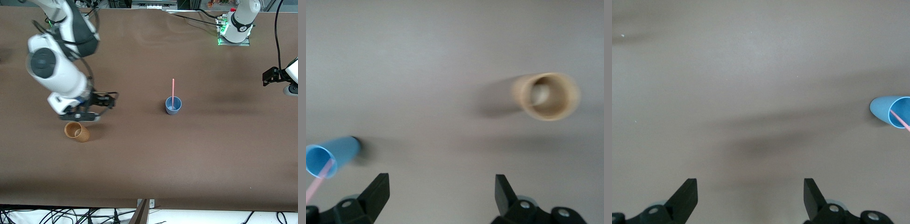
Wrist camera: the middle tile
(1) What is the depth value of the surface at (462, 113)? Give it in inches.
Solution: 17.5
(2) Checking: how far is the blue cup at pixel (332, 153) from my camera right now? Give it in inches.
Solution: 15.5
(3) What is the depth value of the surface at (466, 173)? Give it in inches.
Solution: 18.7
